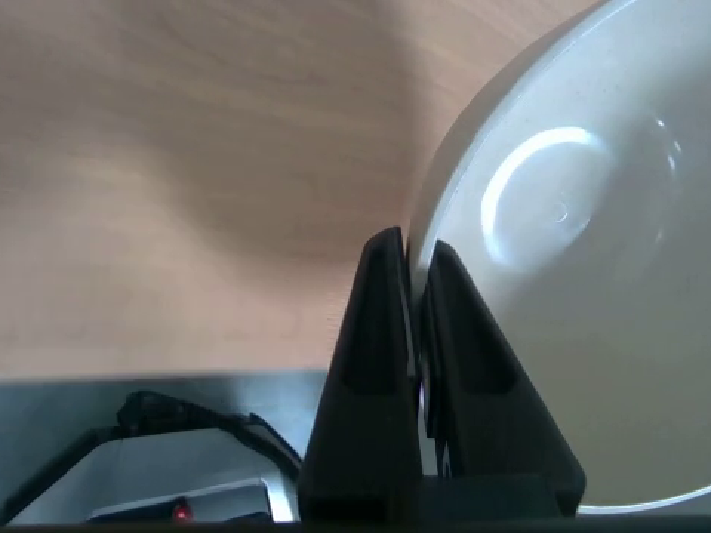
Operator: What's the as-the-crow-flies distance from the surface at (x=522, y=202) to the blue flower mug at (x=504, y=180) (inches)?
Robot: Not in the image
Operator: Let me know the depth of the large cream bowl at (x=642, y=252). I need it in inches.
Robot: Approximately 6.9 in
